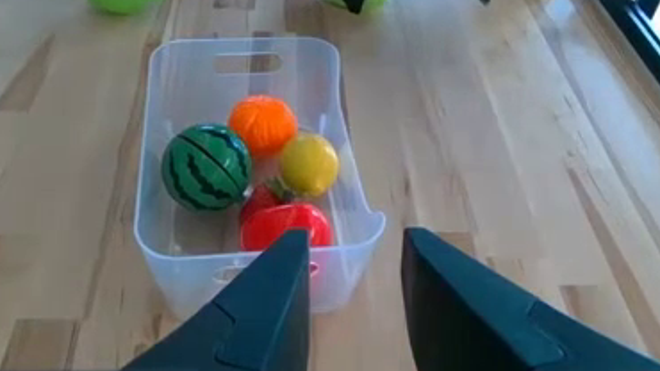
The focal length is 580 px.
<question>Would a gripper entering from the left border of the photo reach the striped watermelon sooner than one entering from the right border?</question>
<answer>Yes.</answer>
<question>To swap the lemon and the striped watermelon, which way should someone at the camera slide the striped watermelon, right or left?</question>
<answer>Right.</answer>
